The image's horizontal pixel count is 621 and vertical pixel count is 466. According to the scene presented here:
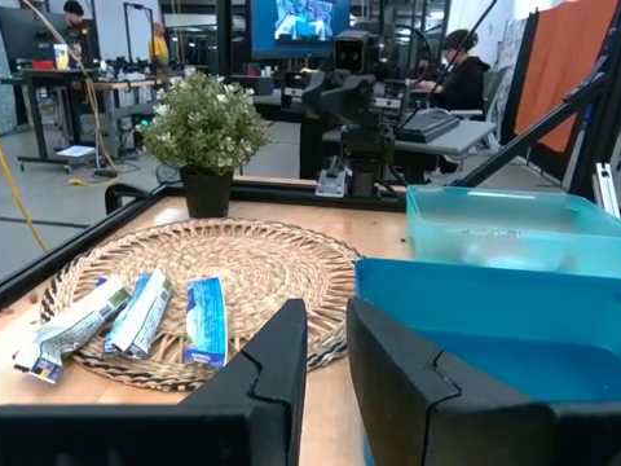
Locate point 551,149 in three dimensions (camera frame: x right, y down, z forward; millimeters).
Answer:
(1913, -663, 3441)

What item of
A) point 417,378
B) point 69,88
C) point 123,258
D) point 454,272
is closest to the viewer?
point 417,378

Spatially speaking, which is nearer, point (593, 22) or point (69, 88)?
point (593, 22)

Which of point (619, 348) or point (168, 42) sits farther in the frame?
point (168, 42)

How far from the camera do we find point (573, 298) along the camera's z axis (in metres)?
0.392

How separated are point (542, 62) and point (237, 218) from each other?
156.29 inches

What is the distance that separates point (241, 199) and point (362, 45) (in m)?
0.345

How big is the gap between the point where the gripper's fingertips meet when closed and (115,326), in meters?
0.292

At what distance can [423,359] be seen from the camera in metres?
0.072

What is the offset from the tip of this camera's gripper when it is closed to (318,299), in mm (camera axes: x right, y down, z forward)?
(5, 51, 340)

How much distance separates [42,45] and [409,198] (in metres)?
4.340

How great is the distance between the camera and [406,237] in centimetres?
64.5

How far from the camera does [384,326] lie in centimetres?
8.7

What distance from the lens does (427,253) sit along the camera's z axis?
530 mm

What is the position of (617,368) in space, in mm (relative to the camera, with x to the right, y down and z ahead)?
(265, 117, 374)

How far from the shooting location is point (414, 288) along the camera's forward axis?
39.2cm

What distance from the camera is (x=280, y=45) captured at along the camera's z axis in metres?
1.131

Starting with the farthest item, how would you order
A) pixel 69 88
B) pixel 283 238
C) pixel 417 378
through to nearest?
pixel 69 88, pixel 283 238, pixel 417 378

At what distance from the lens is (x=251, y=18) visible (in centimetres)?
106.3

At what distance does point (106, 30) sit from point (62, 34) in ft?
1.542

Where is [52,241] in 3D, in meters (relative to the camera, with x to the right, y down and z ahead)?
(-1.637, 0.053, 2.543)

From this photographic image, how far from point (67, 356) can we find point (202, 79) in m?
0.423

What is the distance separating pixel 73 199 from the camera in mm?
3237

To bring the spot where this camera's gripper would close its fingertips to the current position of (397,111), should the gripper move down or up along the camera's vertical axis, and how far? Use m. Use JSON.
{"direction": "up", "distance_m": 0.178}

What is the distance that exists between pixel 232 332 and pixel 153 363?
76 mm

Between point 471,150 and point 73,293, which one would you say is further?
point 471,150

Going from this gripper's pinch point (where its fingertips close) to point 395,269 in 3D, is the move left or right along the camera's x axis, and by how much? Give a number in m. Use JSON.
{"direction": "right", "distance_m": 0.073}
